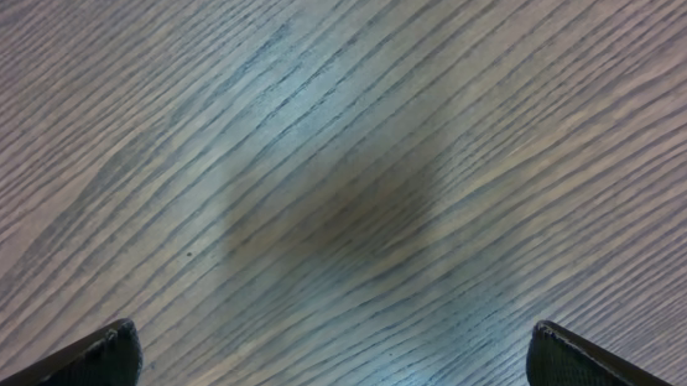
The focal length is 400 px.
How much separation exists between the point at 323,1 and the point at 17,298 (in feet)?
0.724

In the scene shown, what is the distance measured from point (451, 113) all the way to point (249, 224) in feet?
0.380

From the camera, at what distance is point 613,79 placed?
0.201 metres

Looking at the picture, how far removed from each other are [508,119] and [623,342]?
0.445 ft

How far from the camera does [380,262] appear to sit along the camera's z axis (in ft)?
0.684

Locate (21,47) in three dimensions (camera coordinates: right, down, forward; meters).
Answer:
(-0.159, -0.072, 0.192)

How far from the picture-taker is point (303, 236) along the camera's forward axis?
0.206m

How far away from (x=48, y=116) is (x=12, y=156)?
1.11 inches

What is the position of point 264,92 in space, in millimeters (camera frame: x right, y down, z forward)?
(-39, -50, 197)

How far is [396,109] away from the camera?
0.200 metres

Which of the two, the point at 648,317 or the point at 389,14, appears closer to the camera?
the point at 389,14

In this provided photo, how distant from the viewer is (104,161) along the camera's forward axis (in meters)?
0.199

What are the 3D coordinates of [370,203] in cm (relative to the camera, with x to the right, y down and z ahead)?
(1.4, 0.5, 20.5)

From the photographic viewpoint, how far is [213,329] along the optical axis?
210 millimetres

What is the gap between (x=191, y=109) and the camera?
0.648 feet

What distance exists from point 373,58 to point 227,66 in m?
0.072

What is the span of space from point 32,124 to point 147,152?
0.060 metres

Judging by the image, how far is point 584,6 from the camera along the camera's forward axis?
7.77 inches

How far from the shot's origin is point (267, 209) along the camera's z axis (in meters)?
0.204
